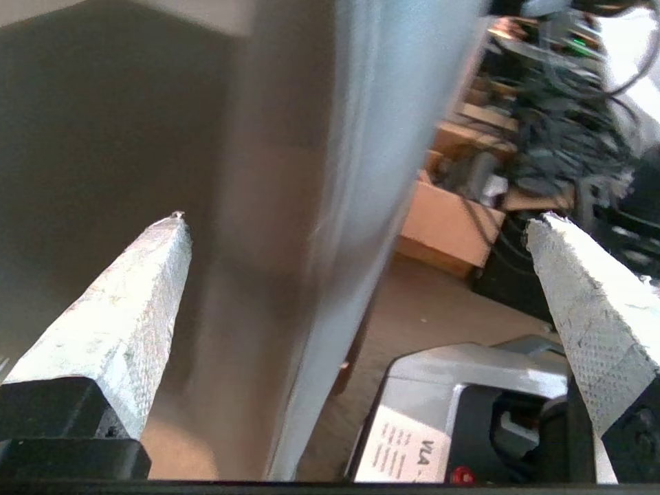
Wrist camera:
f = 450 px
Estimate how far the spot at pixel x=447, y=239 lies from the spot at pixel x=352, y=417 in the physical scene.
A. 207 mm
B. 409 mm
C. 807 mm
B.
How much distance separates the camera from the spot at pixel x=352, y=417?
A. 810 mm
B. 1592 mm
A.
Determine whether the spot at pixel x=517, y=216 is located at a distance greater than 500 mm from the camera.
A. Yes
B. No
A.
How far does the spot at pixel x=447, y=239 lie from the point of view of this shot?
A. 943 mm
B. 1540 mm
A.
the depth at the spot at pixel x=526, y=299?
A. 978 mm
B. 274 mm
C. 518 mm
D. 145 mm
A.
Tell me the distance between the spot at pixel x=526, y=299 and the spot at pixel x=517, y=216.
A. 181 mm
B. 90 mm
A.
